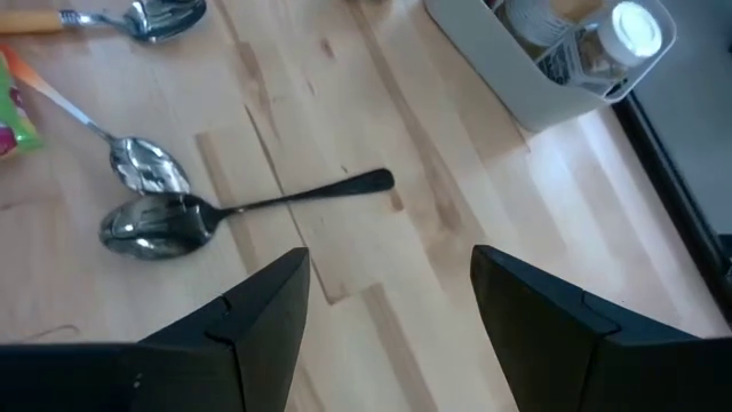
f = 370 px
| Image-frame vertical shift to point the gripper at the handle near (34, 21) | up |
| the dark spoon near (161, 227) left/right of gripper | left |
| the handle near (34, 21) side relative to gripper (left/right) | left |
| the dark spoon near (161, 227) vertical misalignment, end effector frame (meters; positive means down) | 0.038 |
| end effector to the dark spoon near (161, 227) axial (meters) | 0.114 |
